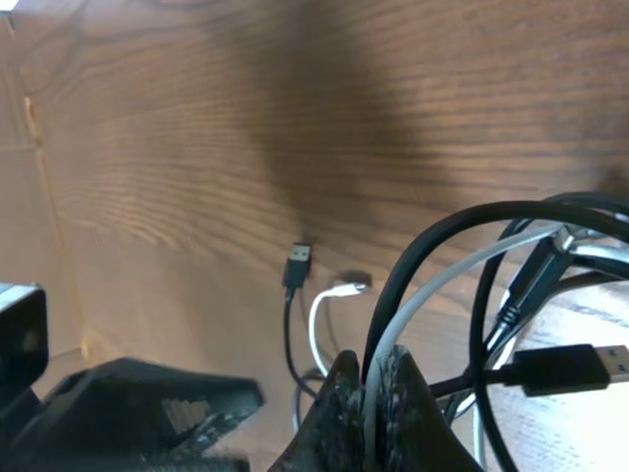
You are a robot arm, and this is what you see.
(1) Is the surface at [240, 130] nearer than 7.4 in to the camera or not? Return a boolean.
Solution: false
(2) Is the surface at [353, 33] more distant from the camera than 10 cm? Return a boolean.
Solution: true
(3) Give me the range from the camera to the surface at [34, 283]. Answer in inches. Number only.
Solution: 34.6
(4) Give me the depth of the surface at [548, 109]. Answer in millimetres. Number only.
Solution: 180
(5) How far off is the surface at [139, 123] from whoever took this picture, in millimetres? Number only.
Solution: 503
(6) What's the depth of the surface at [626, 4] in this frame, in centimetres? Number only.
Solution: 15.1
